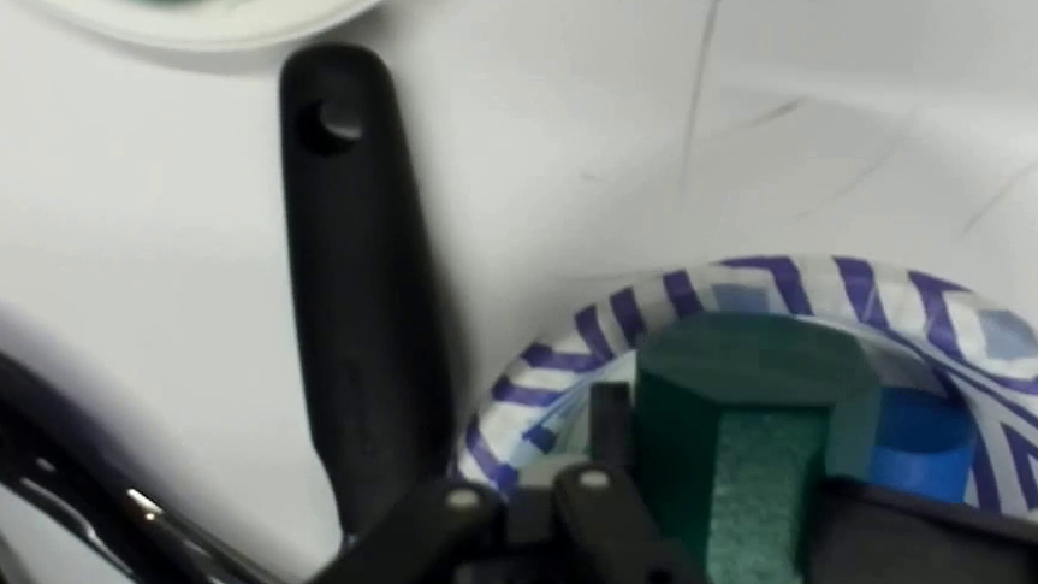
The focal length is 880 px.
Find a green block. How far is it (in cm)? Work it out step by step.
Position in the image: (754, 383)
Edge pixels: (638, 464), (867, 477)
Size in the image = √((867 − 638)² + (477 − 464)²) = 229 px
True size ≈ 3.6 cm
Distance from the camera = focal length × true size ÷ size in the image = 880 × 3.6 ÷ 229 = 13.8 cm
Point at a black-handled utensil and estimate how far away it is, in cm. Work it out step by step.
Position in the image: (365, 287)
Edge pixels: (292, 296), (433, 277)
Size in the image = √((433 − 292)² + (296 − 277)²) = 142 px
True size ≈ 3.2 cm
Distance from the camera = focal length × true size ÷ size in the image = 880 × 3.2 ÷ 142 = 19.8 cm
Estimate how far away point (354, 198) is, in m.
0.194
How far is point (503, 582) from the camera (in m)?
0.117
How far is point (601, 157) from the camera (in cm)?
20.4
